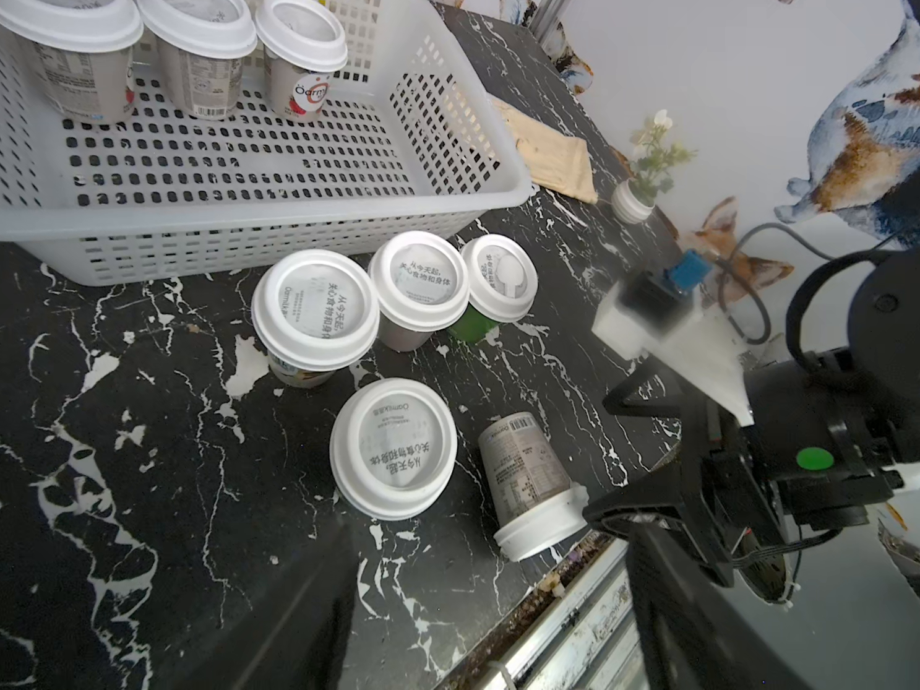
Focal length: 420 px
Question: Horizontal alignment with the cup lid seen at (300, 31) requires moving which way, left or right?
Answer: left

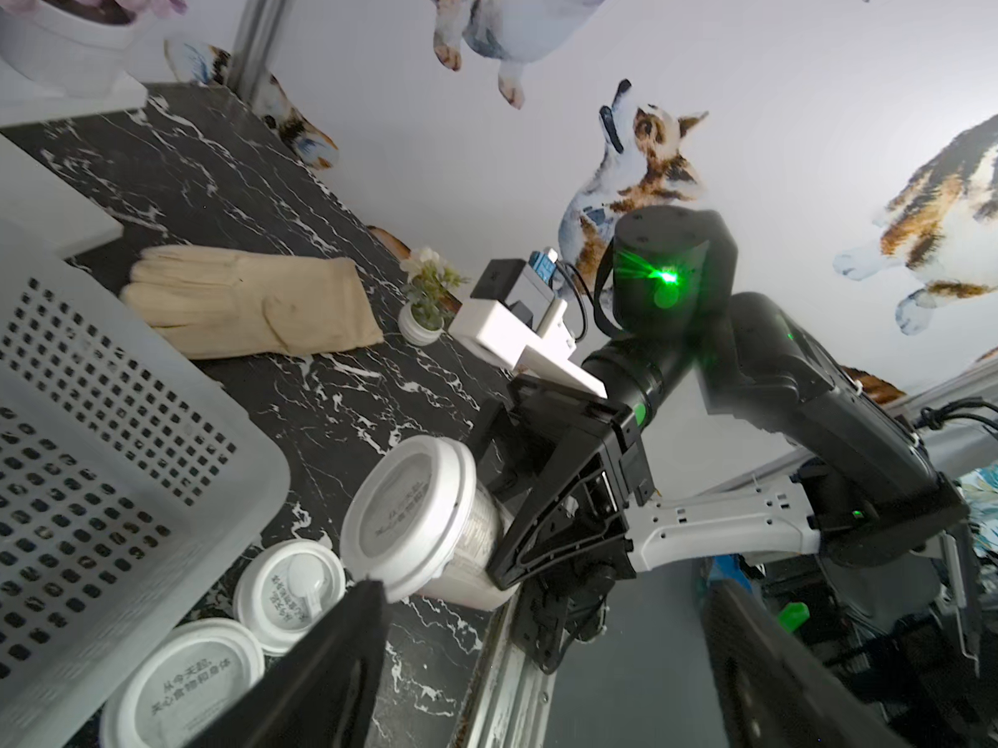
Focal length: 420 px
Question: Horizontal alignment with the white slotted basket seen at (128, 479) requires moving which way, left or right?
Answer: left

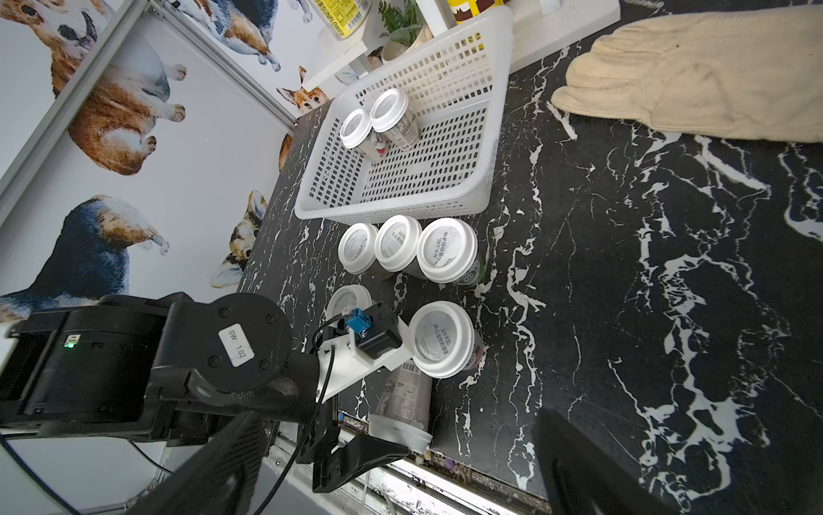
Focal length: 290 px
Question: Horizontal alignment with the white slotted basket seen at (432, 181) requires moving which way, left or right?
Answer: right

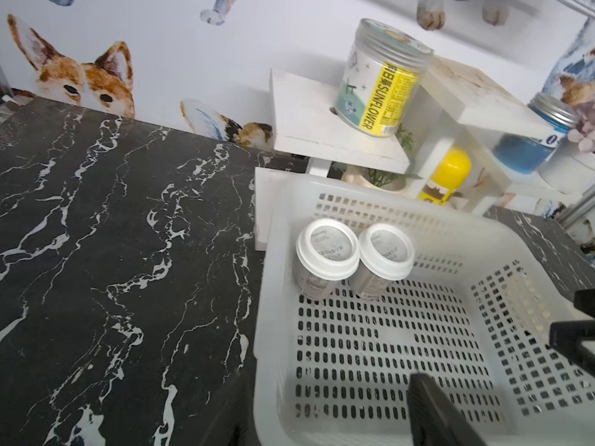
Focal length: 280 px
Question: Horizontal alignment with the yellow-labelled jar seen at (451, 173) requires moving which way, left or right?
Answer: right

